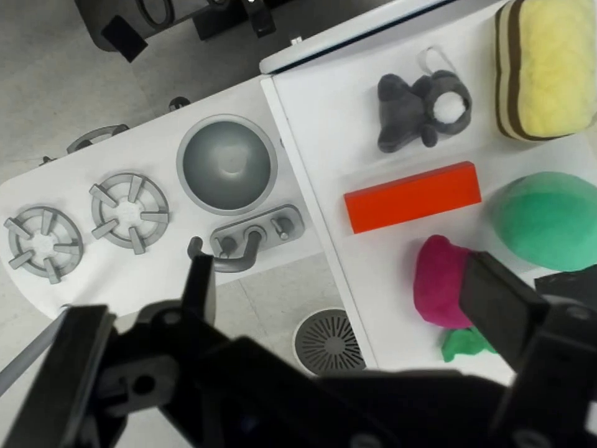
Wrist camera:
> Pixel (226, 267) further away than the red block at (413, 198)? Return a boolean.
True
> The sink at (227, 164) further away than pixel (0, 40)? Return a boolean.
False
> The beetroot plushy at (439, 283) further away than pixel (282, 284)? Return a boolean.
False
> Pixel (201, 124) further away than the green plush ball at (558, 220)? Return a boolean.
True
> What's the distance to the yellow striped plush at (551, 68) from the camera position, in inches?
Around 11.0 inches
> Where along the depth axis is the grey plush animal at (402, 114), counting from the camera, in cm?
Around 30.2 centimetres
